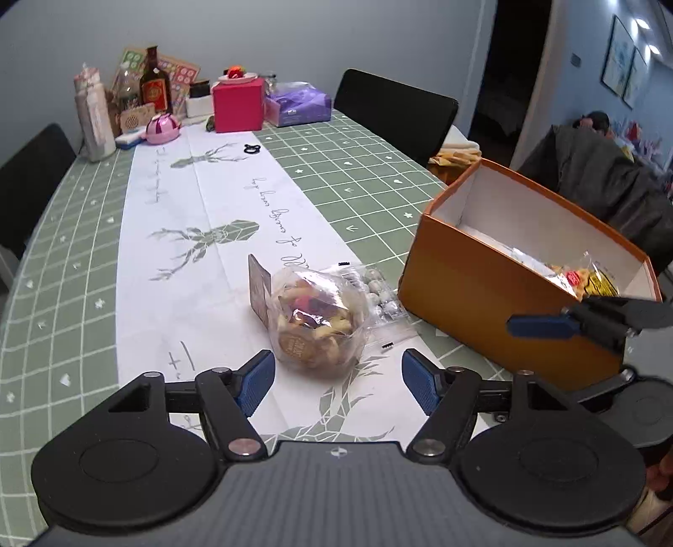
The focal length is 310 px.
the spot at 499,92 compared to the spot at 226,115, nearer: the spot at 226,115
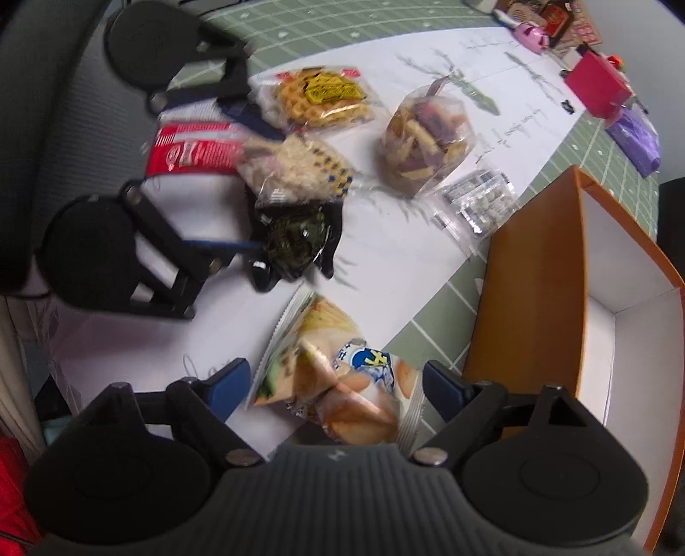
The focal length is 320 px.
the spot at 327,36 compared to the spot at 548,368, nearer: the spot at 548,368
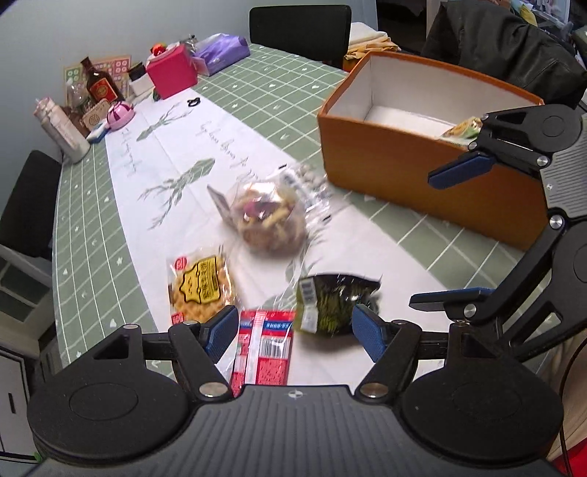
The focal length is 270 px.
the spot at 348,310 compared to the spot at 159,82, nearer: the spot at 348,310
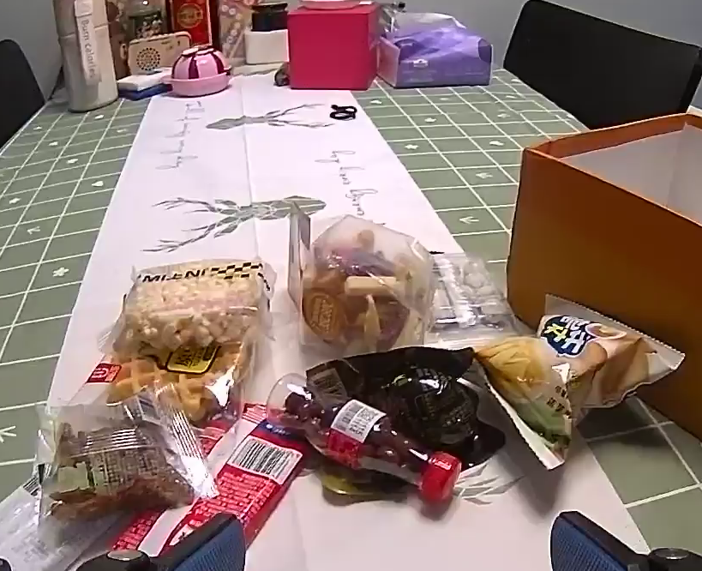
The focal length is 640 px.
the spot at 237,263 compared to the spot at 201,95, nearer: the spot at 237,263
